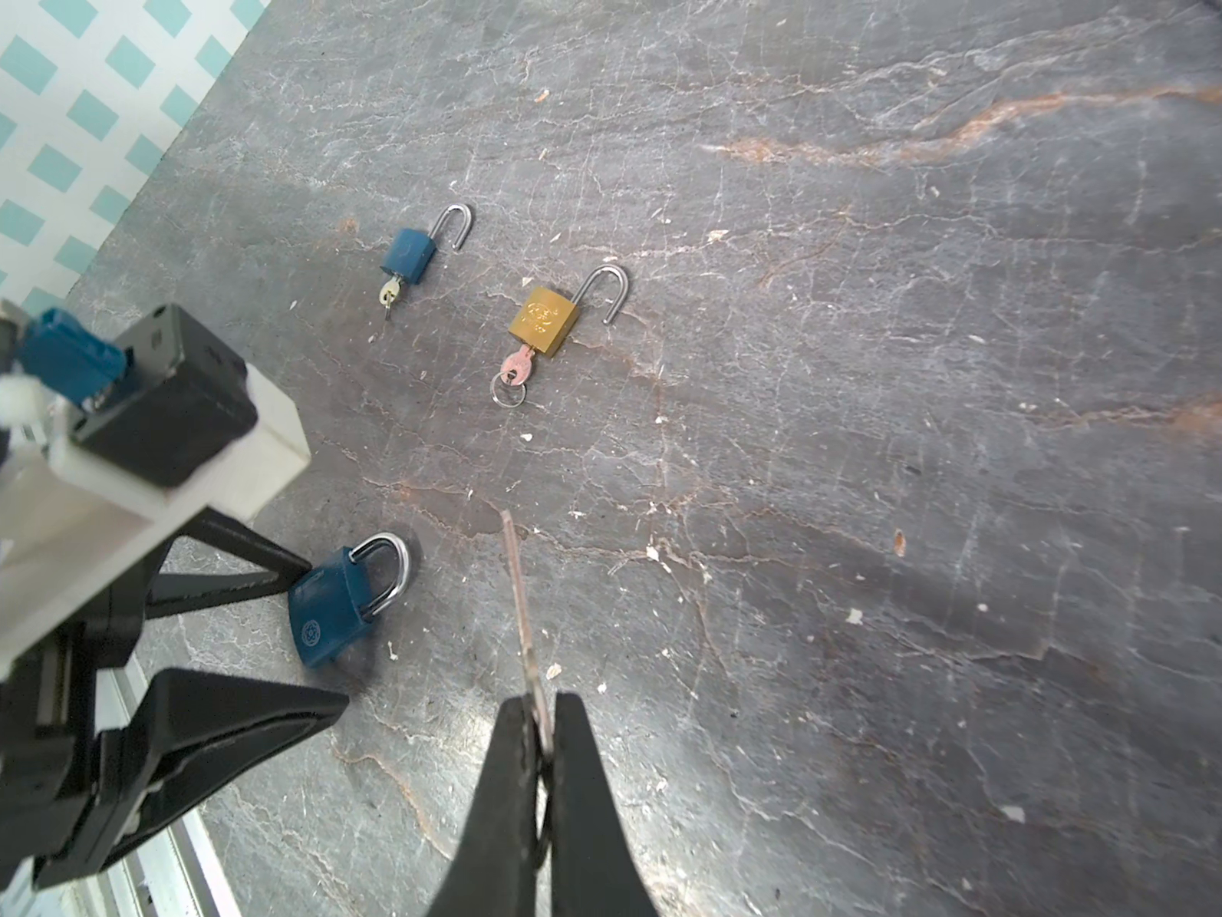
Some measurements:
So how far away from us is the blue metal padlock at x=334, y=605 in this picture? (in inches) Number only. 8.9
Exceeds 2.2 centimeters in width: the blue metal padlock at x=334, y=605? yes
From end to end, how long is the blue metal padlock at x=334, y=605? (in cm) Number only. 6.2
